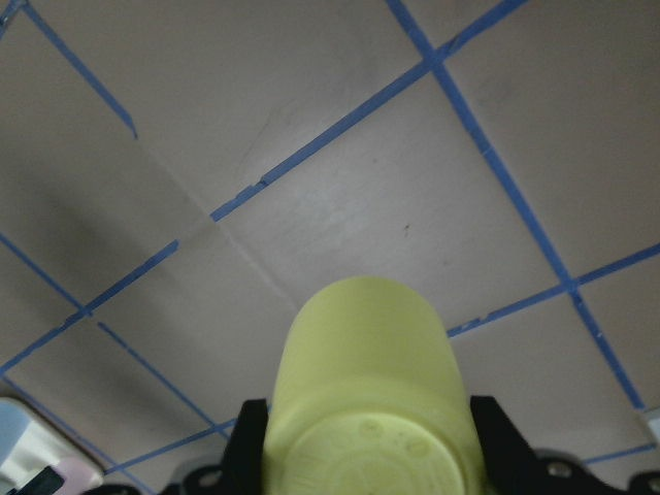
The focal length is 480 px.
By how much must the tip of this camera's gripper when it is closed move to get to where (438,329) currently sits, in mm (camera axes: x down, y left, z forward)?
(-27, -28, 21)

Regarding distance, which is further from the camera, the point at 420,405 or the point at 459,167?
the point at 459,167

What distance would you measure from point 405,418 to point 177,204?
1.315 ft

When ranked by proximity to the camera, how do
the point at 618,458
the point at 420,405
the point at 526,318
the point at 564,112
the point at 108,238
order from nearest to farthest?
the point at 420,405 < the point at 564,112 < the point at 526,318 < the point at 108,238 < the point at 618,458

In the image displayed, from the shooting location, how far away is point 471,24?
1.130 ft

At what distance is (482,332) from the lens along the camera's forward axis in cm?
49.4

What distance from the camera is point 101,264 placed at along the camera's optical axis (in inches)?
21.29

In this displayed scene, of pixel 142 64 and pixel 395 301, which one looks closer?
pixel 395 301

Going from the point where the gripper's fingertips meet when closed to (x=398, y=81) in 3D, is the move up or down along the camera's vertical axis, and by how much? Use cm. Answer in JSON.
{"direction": "up", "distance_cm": 18.7}

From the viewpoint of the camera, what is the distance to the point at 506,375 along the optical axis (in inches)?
20.45

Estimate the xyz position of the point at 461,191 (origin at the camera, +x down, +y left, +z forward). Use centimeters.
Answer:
(-4.9, -11.2, 41.5)

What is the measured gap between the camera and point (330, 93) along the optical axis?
15.35 inches

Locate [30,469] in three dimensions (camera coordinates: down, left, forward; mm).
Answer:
(390, 530, 835)

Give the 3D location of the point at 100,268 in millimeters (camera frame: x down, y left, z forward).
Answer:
(24, 263, 544)

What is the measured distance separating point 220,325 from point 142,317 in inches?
3.87

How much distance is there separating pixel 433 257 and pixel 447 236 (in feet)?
0.086

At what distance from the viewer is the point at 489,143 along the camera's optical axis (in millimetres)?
388

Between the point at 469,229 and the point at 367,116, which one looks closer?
the point at 367,116

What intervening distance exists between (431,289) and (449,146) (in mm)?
149

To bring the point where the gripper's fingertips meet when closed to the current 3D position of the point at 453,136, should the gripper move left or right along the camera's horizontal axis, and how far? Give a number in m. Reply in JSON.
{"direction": "right", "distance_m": 0.087}

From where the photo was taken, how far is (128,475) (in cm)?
79.2

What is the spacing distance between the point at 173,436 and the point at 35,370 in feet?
0.708

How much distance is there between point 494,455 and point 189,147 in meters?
0.389

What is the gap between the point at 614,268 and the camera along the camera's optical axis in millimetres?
428

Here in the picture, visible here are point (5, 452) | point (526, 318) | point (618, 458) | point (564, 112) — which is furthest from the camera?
point (5, 452)

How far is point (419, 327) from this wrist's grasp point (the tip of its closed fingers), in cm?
3.6

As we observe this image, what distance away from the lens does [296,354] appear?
16.3cm
